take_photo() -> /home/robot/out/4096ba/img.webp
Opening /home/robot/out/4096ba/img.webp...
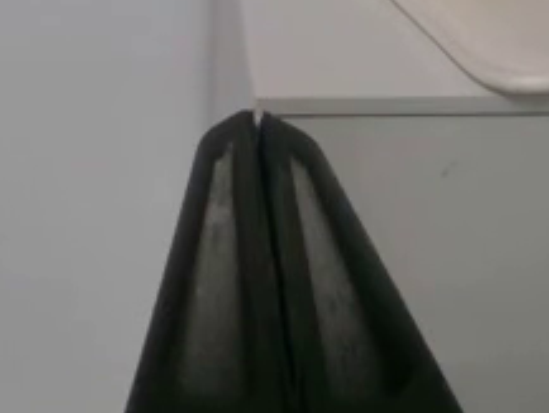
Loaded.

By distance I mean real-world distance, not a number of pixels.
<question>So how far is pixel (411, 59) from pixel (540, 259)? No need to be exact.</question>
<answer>about 13 cm</answer>
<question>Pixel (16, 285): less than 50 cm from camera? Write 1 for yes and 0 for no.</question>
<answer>0</answer>
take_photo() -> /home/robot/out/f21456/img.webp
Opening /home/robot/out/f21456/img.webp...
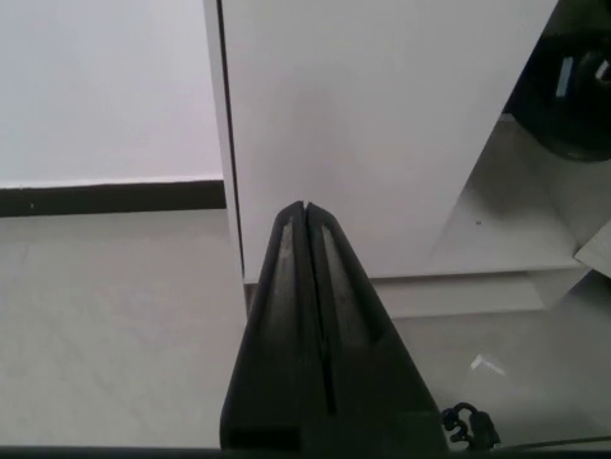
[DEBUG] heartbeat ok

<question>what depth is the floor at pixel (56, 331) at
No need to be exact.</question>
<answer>about 59 cm</answer>
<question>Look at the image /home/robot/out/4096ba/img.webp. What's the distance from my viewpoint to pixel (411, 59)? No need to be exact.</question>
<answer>about 37 cm</answer>
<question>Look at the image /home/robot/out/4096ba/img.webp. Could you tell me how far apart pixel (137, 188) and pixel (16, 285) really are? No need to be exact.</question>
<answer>about 17 cm</answer>
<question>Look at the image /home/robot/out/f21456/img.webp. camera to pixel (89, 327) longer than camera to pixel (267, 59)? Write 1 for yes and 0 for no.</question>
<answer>1</answer>
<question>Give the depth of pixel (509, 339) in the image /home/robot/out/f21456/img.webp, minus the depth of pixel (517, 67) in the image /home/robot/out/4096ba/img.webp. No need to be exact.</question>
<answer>30 cm</answer>
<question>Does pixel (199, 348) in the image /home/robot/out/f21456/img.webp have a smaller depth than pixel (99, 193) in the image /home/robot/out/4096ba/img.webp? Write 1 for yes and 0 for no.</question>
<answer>1</answer>
